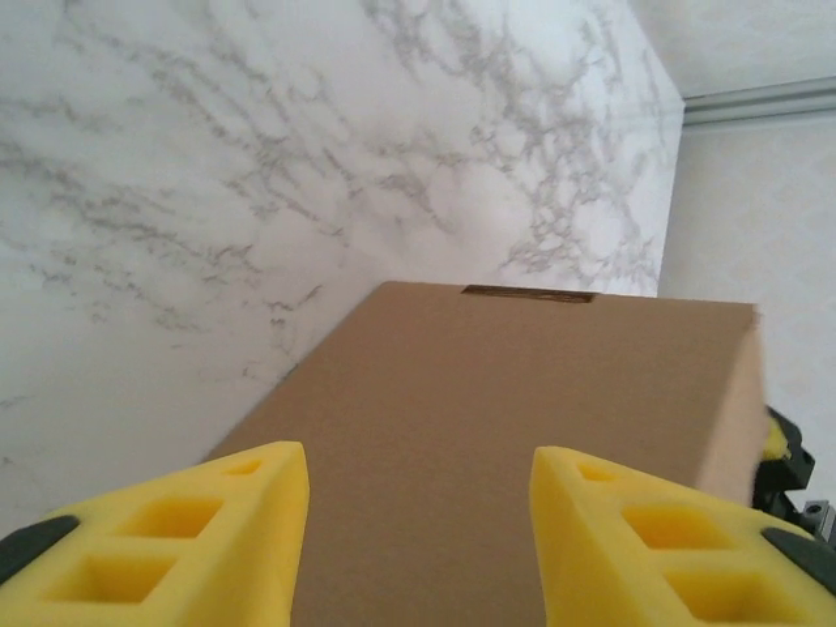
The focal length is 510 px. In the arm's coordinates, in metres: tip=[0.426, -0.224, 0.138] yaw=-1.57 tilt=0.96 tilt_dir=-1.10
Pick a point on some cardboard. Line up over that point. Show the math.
Cardboard: at (422, 408)
Spot straight below the gripper: (133, 364)
Gap right in the picture ≈ 0.059 m
Gap up in the picture ≈ -0.013 m
Picture right, in the arm's axes = (cos(yaw), sin(yaw)) = (cos(-1.57), sin(-1.57)) = (0.001, -1.000)
Picture up, in the arm's axes = (-sin(yaw), cos(yaw)) = (1.000, 0.001)
Move = gap right * picture right + gap up * picture up = 0.059 * (0.001, -1.000) + (-0.013) * (1.000, 0.001) = (-0.013, -0.059) m
Goal = tip + move = (0.426, -0.224) + (-0.013, -0.059) = (0.413, -0.283) m
Distance to move = sqrt((-0.013)^2 + (-0.059)^2) = 0.060 m
Lined up to begin with (within 0.02 m)? 0.060 >= 0.02, so no
